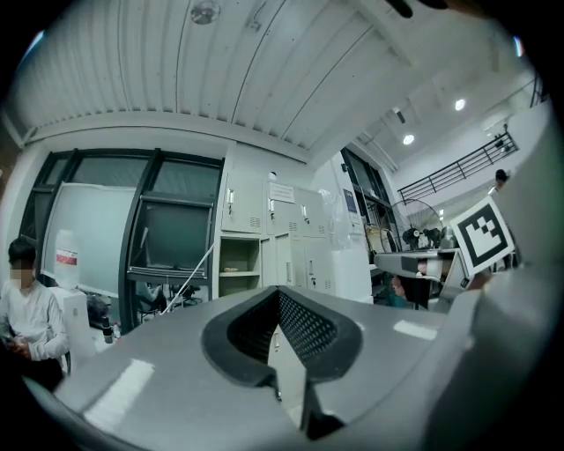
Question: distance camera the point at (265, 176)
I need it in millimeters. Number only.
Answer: 1596

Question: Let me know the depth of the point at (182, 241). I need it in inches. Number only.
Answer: 50.5

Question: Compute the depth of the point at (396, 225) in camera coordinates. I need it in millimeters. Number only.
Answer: 4076

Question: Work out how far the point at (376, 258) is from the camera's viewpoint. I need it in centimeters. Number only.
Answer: 18.0

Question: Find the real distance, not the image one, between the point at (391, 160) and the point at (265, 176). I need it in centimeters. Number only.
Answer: 687.9

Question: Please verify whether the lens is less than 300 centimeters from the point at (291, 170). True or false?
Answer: true

